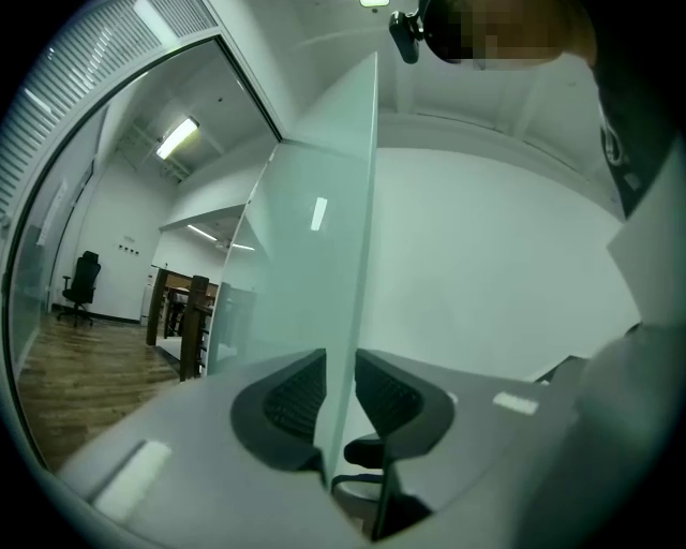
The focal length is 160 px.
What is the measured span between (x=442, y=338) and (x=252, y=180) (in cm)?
208.5

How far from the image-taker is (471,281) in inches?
24.65

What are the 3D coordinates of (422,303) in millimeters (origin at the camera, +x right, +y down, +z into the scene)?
(359, 146, 665)

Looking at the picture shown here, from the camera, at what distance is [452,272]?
0.663 meters

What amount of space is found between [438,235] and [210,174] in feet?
10.099

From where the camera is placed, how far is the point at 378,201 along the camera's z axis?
2.889 ft

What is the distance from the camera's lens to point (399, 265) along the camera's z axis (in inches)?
29.37

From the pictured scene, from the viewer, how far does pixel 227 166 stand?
5.825 ft

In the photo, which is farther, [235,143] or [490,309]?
[235,143]

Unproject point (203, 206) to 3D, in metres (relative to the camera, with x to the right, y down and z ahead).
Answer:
(-1.807, -0.845, 1.643)

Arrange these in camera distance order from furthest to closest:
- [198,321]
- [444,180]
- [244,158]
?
[244,158] > [198,321] > [444,180]

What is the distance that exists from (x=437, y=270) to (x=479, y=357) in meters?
0.434

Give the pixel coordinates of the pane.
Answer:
(327, 258)

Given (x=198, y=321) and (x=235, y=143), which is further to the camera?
(x=235, y=143)

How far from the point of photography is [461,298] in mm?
619

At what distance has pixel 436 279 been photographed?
0.676 metres

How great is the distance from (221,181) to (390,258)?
7.656ft

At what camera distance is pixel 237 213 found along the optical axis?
1.572m
